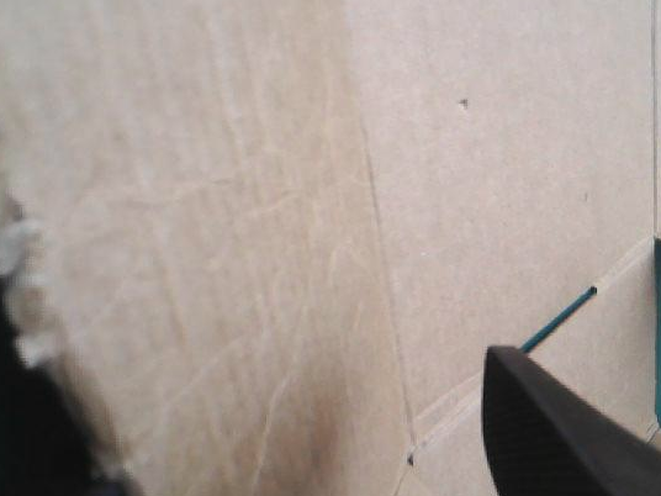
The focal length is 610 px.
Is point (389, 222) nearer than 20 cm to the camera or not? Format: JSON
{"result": true}
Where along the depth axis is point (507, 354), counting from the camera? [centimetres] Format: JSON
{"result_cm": 11.2}
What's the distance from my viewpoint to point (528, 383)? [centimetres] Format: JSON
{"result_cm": 9.9}
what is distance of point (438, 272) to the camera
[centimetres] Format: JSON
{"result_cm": 18.0}
